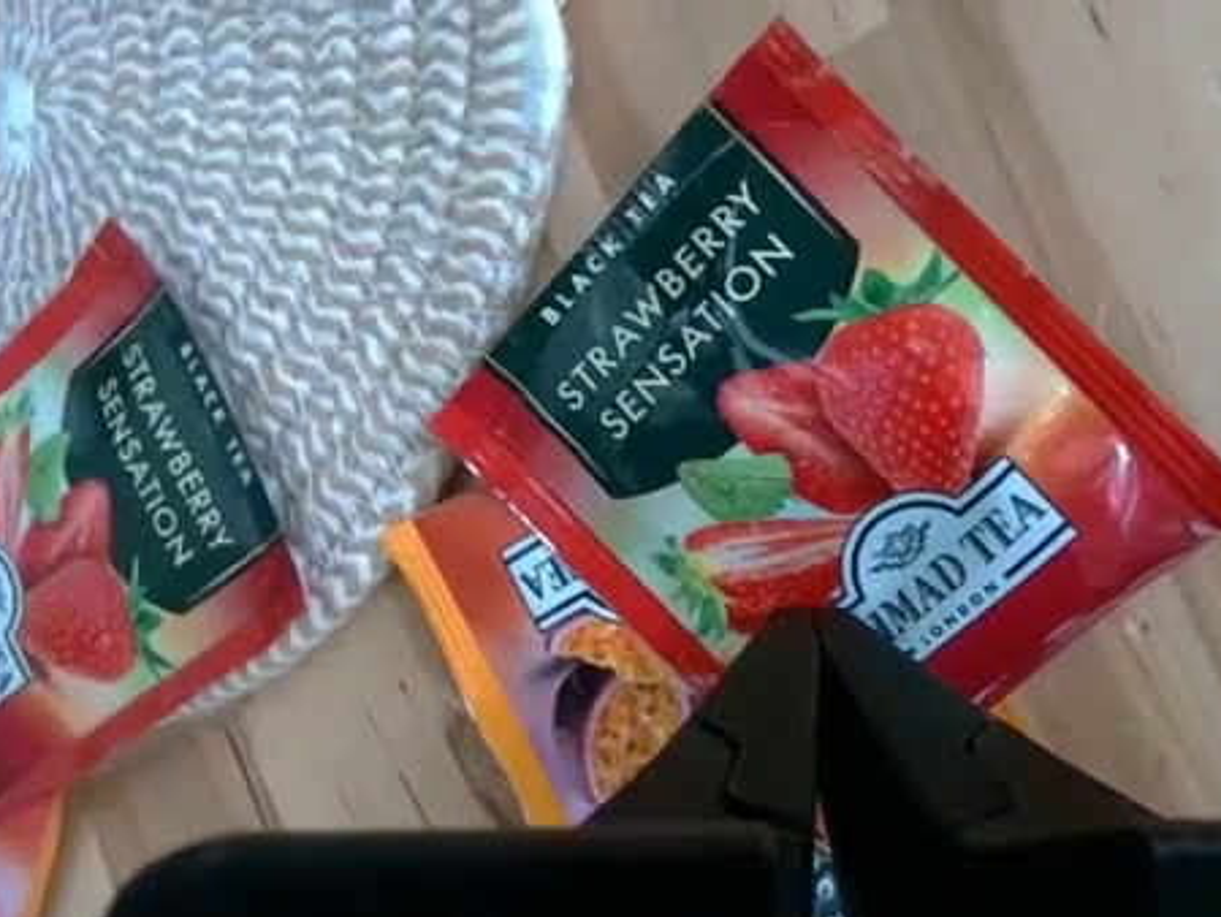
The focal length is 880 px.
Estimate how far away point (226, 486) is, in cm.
12.3
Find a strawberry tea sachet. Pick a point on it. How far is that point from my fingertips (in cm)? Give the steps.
Where the fingertips would meet: at (827, 636), depth ≈ 10.9 cm
Strawberry tea sachet: at (793, 411), depth ≈ 10.7 cm
Forward = object depth - fingertip depth = 10.7 - 10.9 = -0.2 cm
Right of the fingertips ≈ -0.4 cm
Down from the fingertips ≈ -2.8 cm
Total distance = √(forward² + right² + down²) = √((-0.2)² + (-0.4)² + (-2.8)²) = 2.8 cm
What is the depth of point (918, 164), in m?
0.103
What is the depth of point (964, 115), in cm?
10.2
